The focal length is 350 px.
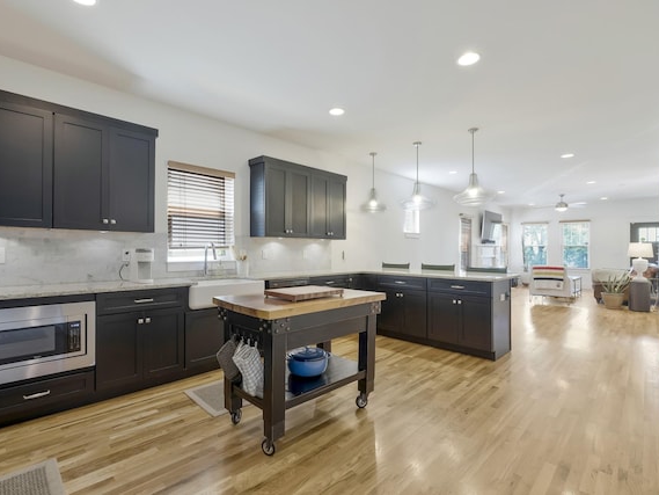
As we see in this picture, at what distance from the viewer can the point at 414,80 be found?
3213 millimetres

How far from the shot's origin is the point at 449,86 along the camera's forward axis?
3.32m

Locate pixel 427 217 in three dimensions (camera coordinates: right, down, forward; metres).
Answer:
(2.26, -0.69, 8.16)

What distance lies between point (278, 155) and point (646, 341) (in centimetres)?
564

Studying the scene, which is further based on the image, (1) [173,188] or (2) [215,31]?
(1) [173,188]

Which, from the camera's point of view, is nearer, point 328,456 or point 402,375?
point 328,456

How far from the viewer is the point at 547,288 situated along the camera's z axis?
7953 mm

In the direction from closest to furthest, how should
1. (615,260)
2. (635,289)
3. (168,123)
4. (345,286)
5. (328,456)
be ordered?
(328,456) < (168,123) < (345,286) < (635,289) < (615,260)

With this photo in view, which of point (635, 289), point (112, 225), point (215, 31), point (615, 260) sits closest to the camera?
point (215, 31)

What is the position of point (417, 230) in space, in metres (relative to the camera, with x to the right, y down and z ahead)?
(1.93, -0.38, 7.81)

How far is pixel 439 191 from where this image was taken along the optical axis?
8.57 metres

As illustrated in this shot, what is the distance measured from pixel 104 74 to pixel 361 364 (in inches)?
132

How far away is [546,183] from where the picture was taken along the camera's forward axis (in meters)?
8.03

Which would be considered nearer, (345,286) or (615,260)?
(345,286)

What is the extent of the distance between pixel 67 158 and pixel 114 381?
1.88 meters

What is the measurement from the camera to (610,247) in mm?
10878

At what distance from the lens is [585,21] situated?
7.85 ft

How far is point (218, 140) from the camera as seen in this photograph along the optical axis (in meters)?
4.20

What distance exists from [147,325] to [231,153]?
229 centimetres

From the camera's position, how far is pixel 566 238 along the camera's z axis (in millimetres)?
11748

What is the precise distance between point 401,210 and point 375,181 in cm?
105

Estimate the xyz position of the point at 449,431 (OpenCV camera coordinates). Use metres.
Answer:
(0.82, 1.26, 2.43)

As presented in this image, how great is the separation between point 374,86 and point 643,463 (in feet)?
11.0
